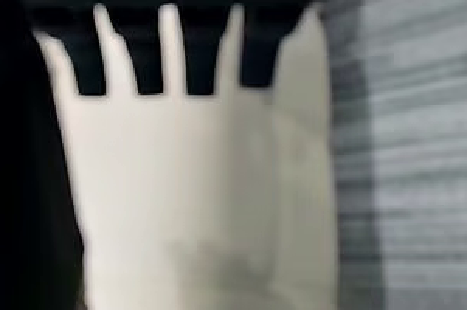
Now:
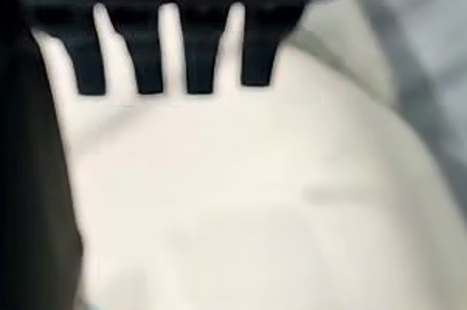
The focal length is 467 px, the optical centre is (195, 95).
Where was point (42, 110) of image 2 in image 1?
on the gripper
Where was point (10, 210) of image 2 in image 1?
on the gripper
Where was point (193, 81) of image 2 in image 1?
on the gripper
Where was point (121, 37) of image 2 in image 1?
on the gripper
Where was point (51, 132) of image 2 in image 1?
on the gripper
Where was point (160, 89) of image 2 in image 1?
on the gripper
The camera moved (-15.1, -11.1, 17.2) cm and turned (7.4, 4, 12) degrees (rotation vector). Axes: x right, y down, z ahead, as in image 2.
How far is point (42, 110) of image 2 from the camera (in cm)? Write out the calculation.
Match in image 1: it moves with the camera, so can't triangulate
Estimated depth ≈ 7.1 cm
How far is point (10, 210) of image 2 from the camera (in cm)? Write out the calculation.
Match in image 1: it moves with the camera, so can't triangulate
Estimated depth ≈ 6.2 cm
